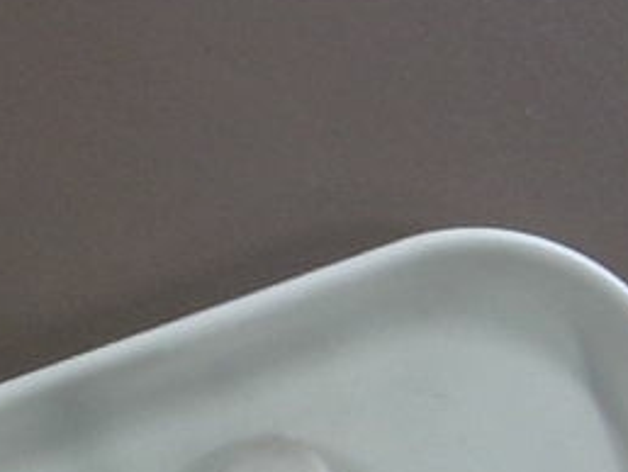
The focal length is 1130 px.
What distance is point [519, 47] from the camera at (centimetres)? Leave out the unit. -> 18.4
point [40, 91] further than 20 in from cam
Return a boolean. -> False
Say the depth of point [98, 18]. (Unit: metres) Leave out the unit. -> 0.172
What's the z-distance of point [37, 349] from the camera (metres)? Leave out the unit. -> 0.165
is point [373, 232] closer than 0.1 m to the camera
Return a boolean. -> False
